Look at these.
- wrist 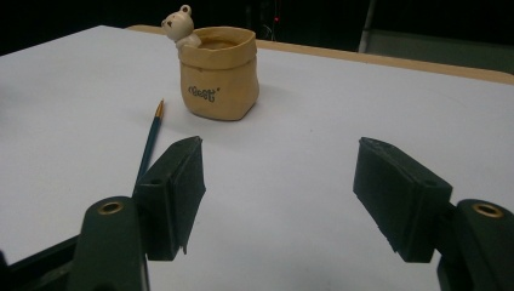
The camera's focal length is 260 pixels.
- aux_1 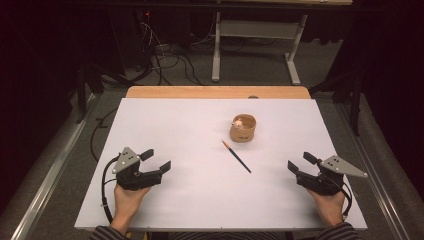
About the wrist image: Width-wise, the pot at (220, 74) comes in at 7.6 cm.
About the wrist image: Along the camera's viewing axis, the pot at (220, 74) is 24.5 cm out.
